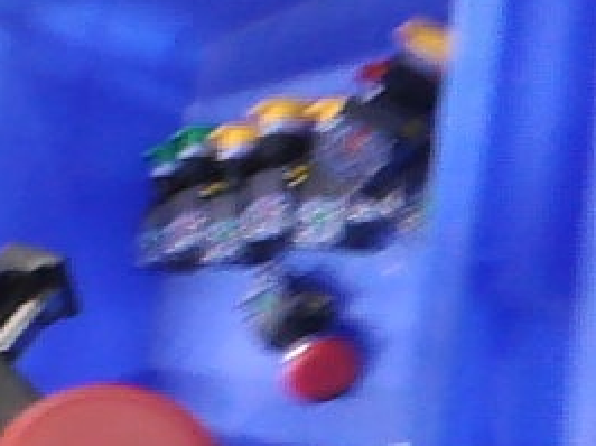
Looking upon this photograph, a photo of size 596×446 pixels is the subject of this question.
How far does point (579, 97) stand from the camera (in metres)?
0.29

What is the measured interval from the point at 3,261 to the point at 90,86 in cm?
42.8

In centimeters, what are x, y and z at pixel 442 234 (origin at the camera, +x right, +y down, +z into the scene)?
(3.5, 0.3, 28.1)

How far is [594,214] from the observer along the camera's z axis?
0.803 ft

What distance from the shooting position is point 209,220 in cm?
60.9

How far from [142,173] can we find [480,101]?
0.43 meters

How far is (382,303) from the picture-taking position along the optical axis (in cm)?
51.8

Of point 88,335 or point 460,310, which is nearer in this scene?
point 460,310

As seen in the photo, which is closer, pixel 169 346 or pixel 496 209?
pixel 496 209

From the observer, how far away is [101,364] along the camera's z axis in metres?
0.66

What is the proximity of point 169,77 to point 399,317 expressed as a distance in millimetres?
267

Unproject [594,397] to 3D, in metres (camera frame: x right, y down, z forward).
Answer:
(0.059, 0.036, 0.231)

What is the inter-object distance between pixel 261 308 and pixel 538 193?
0.921 ft

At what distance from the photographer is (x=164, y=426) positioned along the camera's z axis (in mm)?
171

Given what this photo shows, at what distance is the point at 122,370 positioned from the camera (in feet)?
2.18

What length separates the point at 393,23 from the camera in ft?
1.82

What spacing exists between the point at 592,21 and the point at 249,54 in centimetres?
38.3

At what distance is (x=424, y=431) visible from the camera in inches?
10.67

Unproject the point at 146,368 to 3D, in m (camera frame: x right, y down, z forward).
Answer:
(-0.093, 0.090, 0.673)

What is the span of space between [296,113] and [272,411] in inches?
5.95
